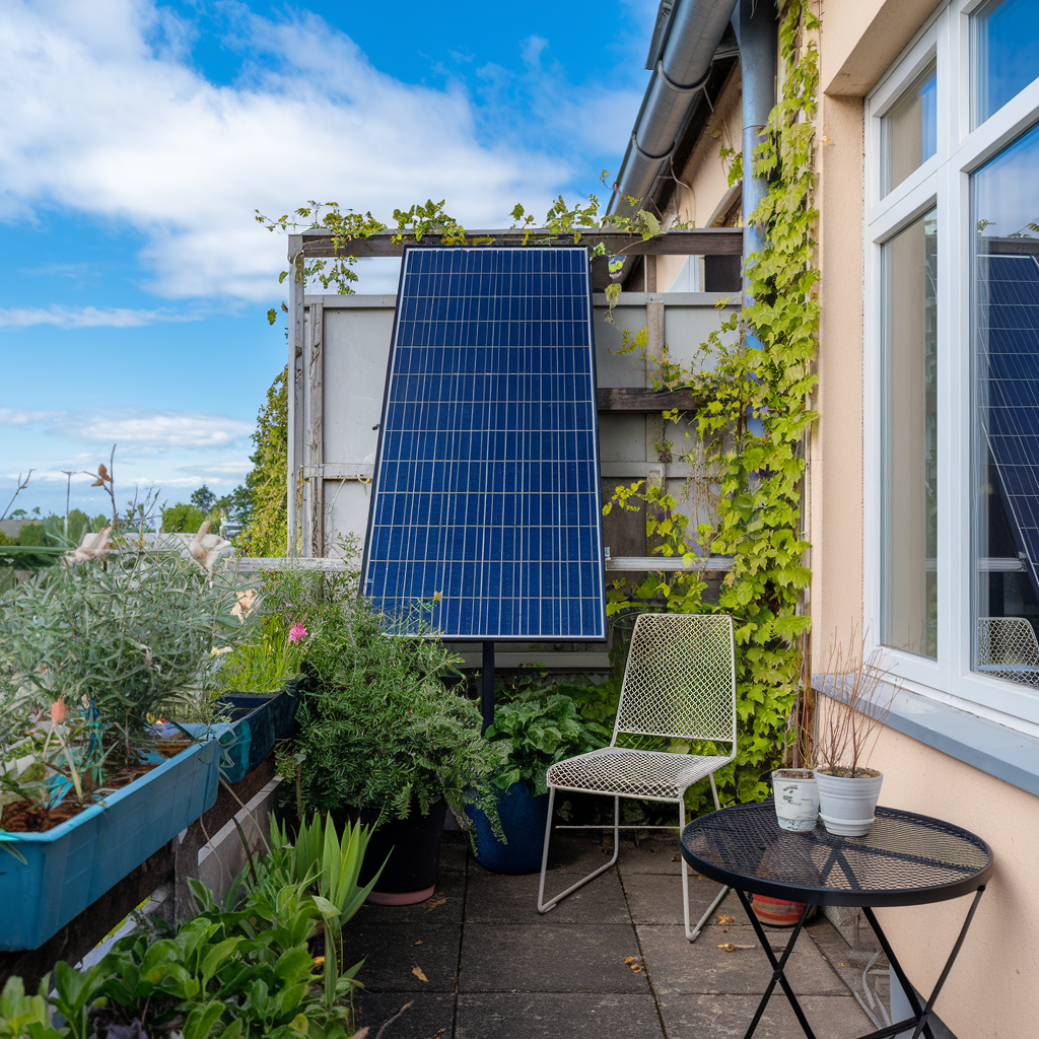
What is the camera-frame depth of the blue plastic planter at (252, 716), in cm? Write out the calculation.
Edges: (236, 693), (236, 781)
Real span across the view ≈ 22.8 cm
Apparent span = 781 - 693 = 88 px
Focal length ≈ 810 px
Distance = focal length * real span / apparent span = 810 * 22.8 / 88 = 209.9 cm
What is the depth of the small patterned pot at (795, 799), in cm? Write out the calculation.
Edges: (795, 768), (795, 831)
Real span across the view ≈ 14.5 cm
Apparent span = 831 - 768 = 63 px
Distance = focal length * real span / apparent span = 810 * 14.5 / 63 = 186.4 cm
